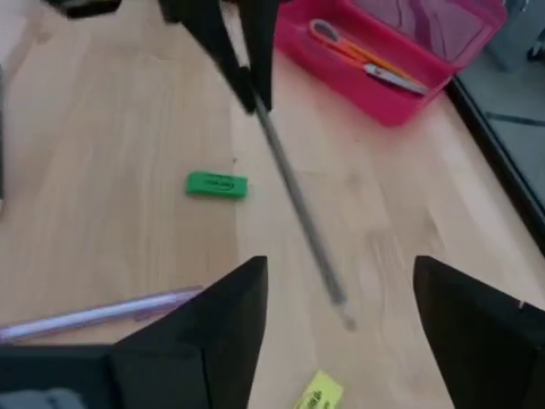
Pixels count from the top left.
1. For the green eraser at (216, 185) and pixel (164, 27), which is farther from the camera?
pixel (164, 27)
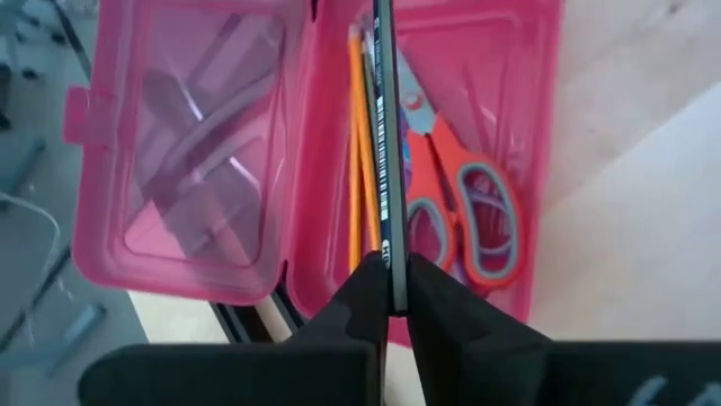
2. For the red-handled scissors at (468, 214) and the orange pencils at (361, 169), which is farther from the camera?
the orange pencils
